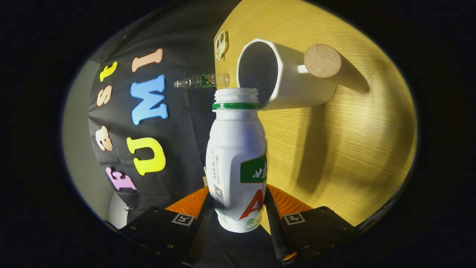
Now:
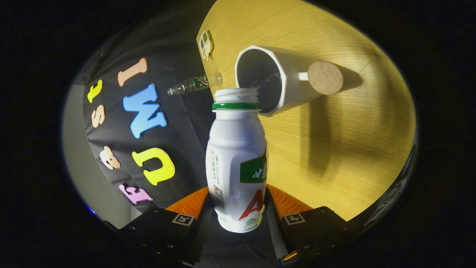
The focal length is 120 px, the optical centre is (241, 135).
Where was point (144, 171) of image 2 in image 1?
[134, 159]
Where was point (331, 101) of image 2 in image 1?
[334, 110]
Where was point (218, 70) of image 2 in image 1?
[228, 71]
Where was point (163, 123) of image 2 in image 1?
[164, 115]
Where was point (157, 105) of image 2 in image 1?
[162, 97]
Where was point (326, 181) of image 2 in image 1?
[316, 197]
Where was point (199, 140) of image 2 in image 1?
[195, 138]
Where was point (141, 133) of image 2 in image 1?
[140, 120]
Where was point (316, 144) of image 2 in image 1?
[311, 156]
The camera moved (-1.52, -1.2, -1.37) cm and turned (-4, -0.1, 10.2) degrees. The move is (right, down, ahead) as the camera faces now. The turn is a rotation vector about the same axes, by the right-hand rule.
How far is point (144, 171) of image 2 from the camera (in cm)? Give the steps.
In image 1: (134, 159)
Lens distortion: too large to triangulate
Depth ≈ 62.7 cm
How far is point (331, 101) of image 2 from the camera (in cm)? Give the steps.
In image 1: (334, 110)
Lens distortion: too large to triangulate
Depth ≈ 12.5 cm
